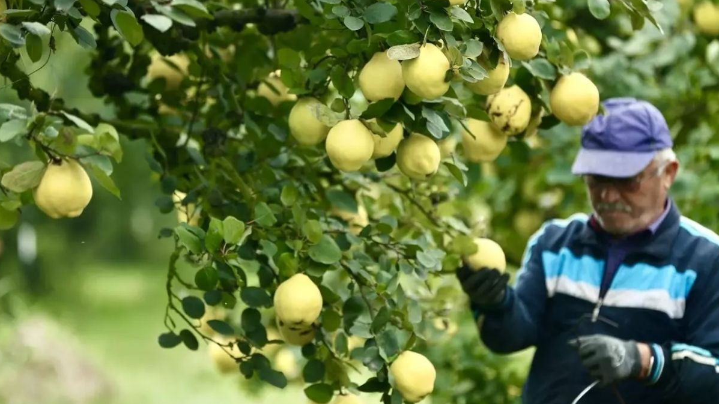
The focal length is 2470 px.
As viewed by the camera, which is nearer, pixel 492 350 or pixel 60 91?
pixel 492 350

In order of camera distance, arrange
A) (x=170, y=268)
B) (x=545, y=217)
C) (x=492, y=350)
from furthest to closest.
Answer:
1. (x=545, y=217)
2. (x=492, y=350)
3. (x=170, y=268)

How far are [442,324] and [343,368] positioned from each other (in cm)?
116

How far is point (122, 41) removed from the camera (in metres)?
5.92

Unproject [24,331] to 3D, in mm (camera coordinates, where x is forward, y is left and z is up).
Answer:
(13358, 1806, -701)

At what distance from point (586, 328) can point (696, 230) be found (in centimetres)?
33

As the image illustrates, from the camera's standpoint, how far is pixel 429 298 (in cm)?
642

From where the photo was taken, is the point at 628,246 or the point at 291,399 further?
the point at 291,399

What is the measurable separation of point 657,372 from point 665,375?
0.18ft

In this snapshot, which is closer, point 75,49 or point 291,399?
point 75,49

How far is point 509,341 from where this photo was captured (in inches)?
224

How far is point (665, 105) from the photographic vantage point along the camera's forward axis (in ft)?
25.4

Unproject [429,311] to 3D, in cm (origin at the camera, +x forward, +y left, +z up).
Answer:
(602, -17, -27)

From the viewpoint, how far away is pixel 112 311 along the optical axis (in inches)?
874

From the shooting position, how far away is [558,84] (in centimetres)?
488

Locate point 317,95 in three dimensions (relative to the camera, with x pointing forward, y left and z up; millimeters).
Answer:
(4696, 80, 202)

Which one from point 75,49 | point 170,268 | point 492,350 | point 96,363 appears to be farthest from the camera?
point 96,363

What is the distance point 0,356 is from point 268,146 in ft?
20.9

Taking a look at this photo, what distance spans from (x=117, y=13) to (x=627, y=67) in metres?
3.85

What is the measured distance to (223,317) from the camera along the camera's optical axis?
6.96 meters

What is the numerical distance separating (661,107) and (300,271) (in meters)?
3.29

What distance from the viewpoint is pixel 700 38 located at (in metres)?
7.84

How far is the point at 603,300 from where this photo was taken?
5478 mm
